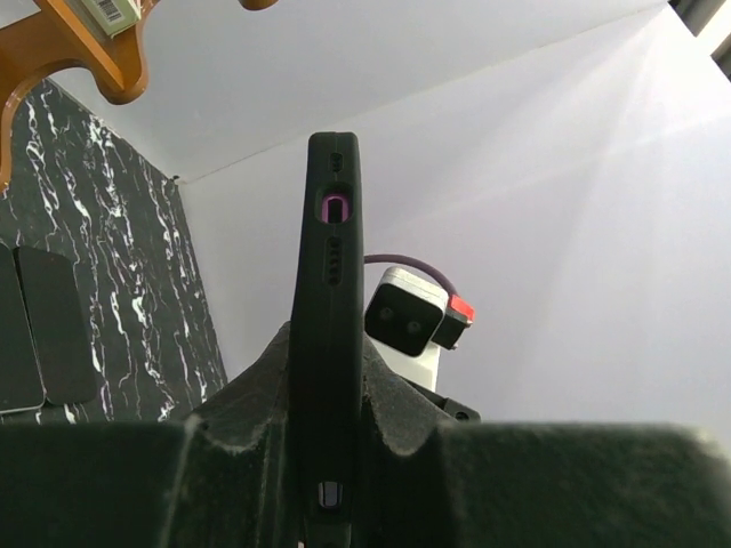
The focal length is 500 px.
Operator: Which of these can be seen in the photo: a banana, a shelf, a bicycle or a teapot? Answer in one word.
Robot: Shelf
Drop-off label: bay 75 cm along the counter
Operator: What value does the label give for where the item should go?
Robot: The label gives 75 cm along the counter.
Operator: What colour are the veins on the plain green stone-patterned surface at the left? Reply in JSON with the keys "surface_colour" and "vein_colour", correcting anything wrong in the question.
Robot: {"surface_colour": "black, not green", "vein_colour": "white"}
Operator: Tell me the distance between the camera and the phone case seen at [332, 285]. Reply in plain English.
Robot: Estimated at 0.093 m.
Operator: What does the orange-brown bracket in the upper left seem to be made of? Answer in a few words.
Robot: Varnished wood
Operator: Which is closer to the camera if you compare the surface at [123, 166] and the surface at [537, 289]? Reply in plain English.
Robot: Looks like the surface at [123, 166].
